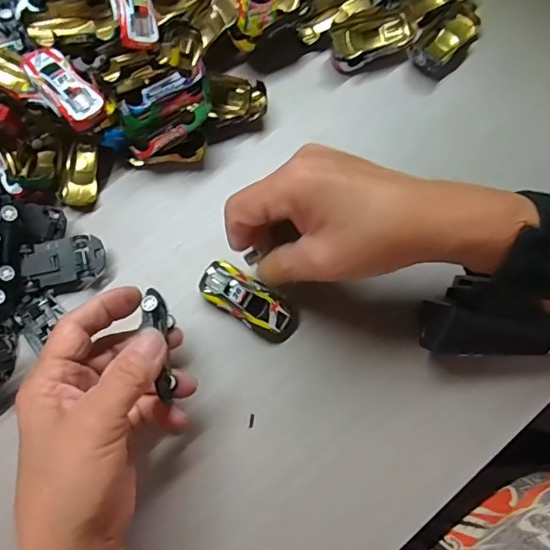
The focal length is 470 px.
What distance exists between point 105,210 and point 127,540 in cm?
21.9

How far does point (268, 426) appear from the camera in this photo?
11.29 inches

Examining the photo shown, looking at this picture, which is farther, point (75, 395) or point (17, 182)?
point (17, 182)

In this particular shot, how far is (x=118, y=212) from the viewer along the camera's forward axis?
1.110ft

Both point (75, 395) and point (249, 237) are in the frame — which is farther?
point (249, 237)

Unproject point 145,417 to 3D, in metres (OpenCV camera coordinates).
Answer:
(-0.076, 0.084, 0.263)

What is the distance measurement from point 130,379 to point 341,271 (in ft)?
0.383

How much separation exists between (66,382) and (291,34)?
12.33 inches

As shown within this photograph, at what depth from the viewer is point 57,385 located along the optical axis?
0.217m

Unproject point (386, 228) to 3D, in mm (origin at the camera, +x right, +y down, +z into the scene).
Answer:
(51, -21, 228)

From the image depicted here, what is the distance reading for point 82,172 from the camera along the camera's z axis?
0.345m

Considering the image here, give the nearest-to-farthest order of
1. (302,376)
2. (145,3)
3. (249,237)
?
1. (249,237)
2. (302,376)
3. (145,3)

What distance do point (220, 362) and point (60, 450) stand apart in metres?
0.126

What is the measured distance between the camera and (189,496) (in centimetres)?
26.5

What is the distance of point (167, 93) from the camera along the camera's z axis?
0.313m

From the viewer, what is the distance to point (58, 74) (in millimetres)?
306

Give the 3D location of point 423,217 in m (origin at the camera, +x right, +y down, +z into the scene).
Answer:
(0.069, -0.026, 0.231)

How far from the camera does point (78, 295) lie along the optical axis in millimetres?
311

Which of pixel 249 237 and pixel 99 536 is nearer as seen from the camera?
pixel 99 536

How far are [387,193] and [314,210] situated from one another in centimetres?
3.5

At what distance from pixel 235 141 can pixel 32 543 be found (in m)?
0.289

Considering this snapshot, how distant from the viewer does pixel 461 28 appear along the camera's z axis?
0.395 metres

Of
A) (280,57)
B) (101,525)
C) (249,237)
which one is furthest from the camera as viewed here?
(280,57)
